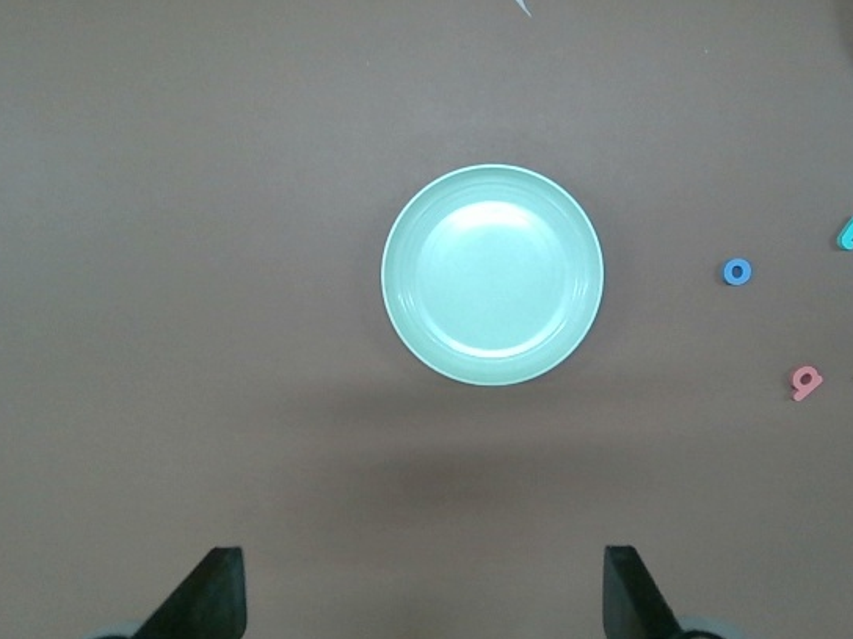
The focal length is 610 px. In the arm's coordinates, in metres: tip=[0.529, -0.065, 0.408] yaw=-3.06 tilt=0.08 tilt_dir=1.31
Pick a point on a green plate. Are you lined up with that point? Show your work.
Green plate: at (493, 256)
Where the gripper would land: (465, 324)
Error right in the image ~ 0.026 m
Error up in the image ~ 0.063 m
Image right, in the arm's axes = (cos(yaw), sin(yaw)) = (cos(-3.06), sin(-3.06)) = (-0.997, -0.082)
Image up, in the arm's axes = (-sin(yaw), cos(yaw)) = (0.082, -0.997)
Move = error right * image right + error up * image up = 0.026 * (-0.997, -0.082) + 0.063 * (0.082, -0.997) = (-0.021, -0.065) m
New position = tip + move = (0.529, -0.065) + (-0.021, -0.065) = (0.508, -0.130) m
Length of the move = sqrt((-0.021)**2 + (-0.065)**2) = 0.068 m
Lined up (within 0.02 m)? 0.068 >= 0.02, so no
